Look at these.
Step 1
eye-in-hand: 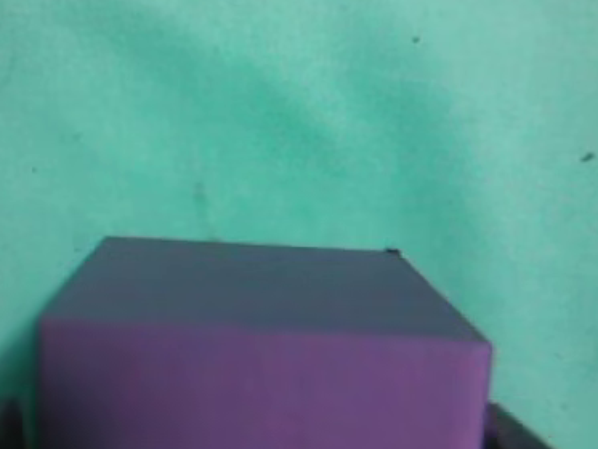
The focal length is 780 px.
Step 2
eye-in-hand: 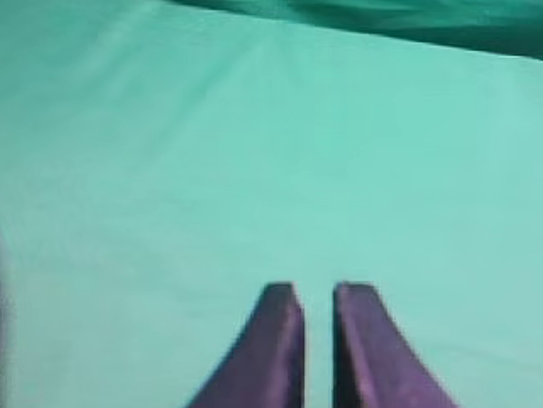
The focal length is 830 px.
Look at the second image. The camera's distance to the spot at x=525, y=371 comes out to 435 mm.
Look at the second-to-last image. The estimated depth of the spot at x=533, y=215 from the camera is 155 mm.
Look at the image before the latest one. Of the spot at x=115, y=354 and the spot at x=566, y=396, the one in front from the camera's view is the spot at x=115, y=354.
